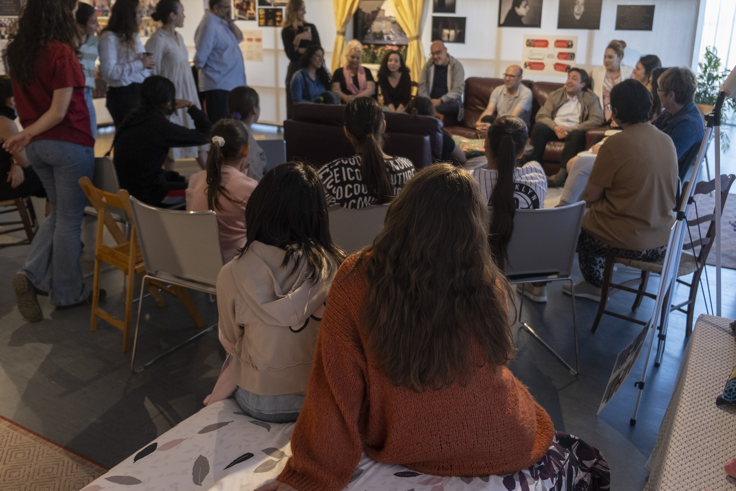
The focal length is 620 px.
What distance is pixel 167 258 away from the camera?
2.86 m

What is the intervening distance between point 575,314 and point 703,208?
3082mm

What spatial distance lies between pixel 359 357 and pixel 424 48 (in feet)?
24.6

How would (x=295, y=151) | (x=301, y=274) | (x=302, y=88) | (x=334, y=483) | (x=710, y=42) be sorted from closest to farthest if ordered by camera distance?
1. (x=334, y=483)
2. (x=301, y=274)
3. (x=295, y=151)
4. (x=302, y=88)
5. (x=710, y=42)

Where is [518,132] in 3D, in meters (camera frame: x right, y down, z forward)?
(0.69, -0.52, 2.82)

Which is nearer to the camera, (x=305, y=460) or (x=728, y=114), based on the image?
(x=305, y=460)

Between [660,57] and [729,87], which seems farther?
[660,57]

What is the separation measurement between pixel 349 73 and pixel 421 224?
6.18m

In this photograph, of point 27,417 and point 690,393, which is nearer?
point 690,393

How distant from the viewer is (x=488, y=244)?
4.83ft

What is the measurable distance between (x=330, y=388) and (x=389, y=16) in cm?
793

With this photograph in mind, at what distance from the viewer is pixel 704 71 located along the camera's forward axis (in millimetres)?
6505

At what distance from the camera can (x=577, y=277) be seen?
4.18 metres

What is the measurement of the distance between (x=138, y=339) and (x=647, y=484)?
2494 mm

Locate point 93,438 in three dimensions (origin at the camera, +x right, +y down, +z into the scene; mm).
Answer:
(-1116, 781, 2506)

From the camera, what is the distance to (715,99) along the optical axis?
648 cm

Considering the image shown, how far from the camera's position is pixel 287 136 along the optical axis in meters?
5.47

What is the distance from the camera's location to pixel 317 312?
185cm

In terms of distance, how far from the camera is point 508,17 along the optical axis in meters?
7.50

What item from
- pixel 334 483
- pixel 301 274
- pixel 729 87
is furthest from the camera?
pixel 729 87

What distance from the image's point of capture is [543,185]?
2.98m

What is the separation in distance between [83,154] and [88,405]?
4.65ft

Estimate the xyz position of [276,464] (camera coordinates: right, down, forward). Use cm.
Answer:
(-24, 56, 158)
